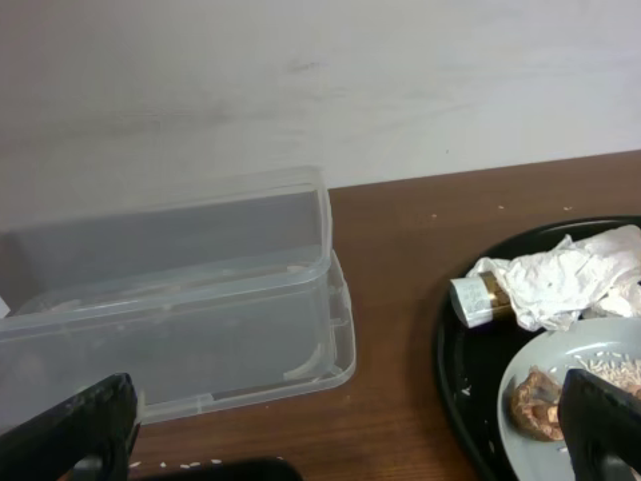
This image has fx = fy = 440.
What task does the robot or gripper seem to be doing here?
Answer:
clearing up a table
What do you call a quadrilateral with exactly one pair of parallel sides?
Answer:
a trapezoid (or trapezium)
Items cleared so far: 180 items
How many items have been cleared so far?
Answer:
So far, 180 items have been cleared.
Check: the spot at pixel (516, 239) nearer than 610 mm to camera? Answer in JSON.
Answer:
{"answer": true}
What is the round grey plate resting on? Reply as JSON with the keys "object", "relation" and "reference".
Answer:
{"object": "grey plate", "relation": "on", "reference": "black tray"}
What distance is the spot at pixel (590, 215) from the camera at, in millimeters? Answer in JSON.
Answer:
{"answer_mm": 460}
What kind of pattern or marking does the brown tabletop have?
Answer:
wood grain
